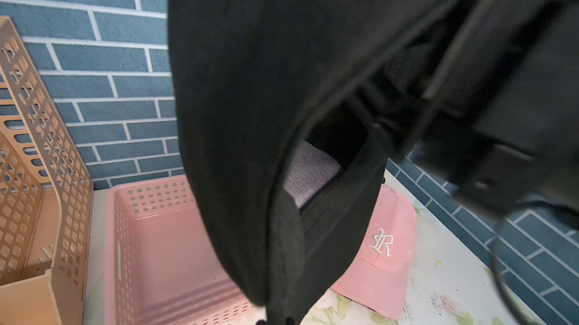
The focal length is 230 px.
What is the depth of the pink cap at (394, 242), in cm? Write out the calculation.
Real size ≈ 20.4 cm
Edge pixels: (364, 305), (412, 206)
Size in the image = √((412 - 364)² + (305 - 206)²) = 110 px
Depth = focal length · real size / size in the image = 230 · 20.4 / 110 = 42.7 cm
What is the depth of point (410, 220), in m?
0.440
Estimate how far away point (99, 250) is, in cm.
40.1
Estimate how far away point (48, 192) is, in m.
0.455
